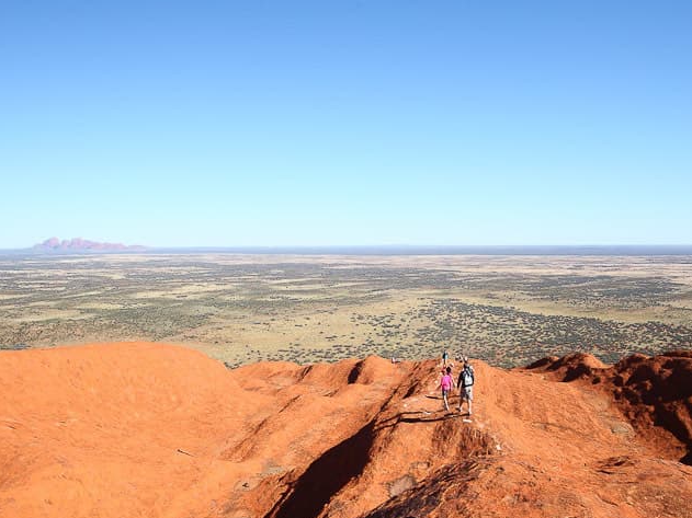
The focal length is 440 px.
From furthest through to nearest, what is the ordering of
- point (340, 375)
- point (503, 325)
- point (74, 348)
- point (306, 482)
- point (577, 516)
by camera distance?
point (503, 325) → point (340, 375) → point (74, 348) → point (306, 482) → point (577, 516)

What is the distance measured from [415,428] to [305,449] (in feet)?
24.2

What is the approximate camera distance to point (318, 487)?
16803mm

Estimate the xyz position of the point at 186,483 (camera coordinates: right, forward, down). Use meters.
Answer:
(-6.61, 18.25, 9.51)

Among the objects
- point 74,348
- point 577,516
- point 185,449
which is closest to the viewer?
point 577,516

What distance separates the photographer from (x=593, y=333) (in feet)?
193

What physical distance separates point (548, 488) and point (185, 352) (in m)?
28.0

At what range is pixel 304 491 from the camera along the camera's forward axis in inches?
678

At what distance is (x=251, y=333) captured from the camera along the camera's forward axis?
6843 cm

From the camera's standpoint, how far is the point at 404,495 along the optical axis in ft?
35.1

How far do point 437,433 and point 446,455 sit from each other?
4.02 ft

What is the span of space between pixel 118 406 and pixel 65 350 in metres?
4.90

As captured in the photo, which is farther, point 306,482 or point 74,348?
point 74,348

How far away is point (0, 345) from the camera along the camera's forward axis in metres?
58.2

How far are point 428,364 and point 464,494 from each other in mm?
23759

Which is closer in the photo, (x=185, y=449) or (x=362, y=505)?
(x=362, y=505)

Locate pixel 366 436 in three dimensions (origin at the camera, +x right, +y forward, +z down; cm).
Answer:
(92, 1799, 755)

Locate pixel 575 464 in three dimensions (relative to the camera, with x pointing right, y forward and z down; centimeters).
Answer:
(761, 1365, 687)

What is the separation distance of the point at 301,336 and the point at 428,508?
188 ft

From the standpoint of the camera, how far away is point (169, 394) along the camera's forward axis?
27.8 meters

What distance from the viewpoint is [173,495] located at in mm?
17440

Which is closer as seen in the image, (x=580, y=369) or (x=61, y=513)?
(x=61, y=513)

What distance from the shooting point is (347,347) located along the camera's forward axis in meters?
57.6
